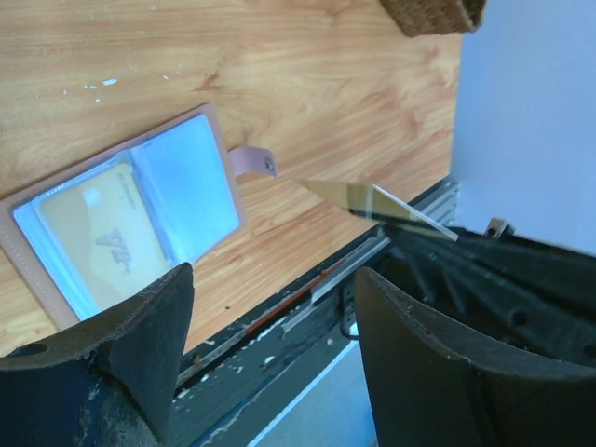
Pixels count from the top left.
* **the gold VIP card @ column 95, row 216 distance (gripper tips):** 13.7cm
